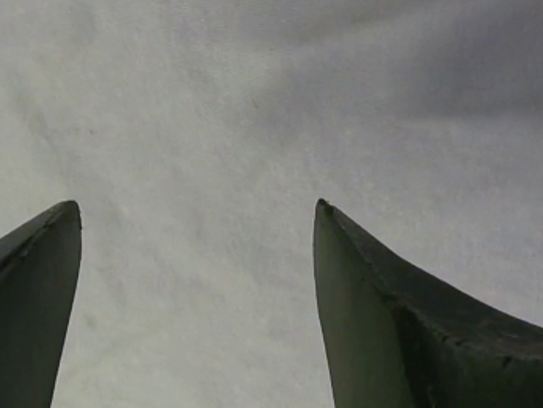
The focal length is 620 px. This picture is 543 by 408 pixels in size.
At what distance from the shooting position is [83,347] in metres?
0.325

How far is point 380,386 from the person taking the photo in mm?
90

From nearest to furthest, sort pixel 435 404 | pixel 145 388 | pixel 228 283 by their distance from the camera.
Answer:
1. pixel 435 404
2. pixel 228 283
3. pixel 145 388

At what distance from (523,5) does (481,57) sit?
0.63 inches

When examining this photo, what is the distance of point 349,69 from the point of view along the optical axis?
0.556ft

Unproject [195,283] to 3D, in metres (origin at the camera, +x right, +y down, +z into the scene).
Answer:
(-0.031, 0.032, 0.254)

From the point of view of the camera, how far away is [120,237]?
0.255m

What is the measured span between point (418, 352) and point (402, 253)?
13.2cm

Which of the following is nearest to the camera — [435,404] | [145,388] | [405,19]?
[435,404]

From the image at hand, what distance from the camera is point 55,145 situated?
234 mm

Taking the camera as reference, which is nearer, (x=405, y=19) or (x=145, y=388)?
(x=405, y=19)

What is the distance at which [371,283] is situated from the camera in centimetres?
9.7

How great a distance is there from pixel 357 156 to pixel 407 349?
0.373ft

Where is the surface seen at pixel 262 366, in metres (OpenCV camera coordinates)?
(-0.004, 0.068, 0.271)

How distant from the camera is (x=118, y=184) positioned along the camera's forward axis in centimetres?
23.4

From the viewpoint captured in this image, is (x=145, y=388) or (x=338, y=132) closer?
(x=338, y=132)

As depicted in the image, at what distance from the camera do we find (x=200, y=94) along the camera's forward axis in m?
0.194

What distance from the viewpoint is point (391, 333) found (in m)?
0.084

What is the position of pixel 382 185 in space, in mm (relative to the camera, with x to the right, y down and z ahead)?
(33, -6, 190)

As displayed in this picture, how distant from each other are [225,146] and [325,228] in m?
0.077

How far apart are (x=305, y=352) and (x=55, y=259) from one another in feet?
0.489

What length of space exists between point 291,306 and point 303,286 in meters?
0.014

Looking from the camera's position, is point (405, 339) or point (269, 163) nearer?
point (405, 339)
